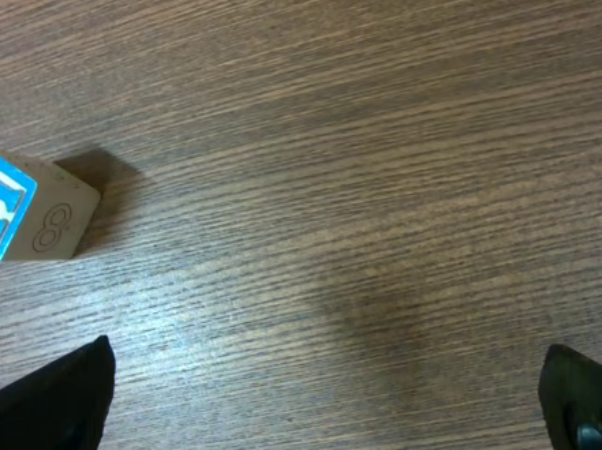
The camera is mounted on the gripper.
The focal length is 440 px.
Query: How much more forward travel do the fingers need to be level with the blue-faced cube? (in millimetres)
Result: roughly 56 mm
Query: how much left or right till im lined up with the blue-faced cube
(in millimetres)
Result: 99 mm to the left
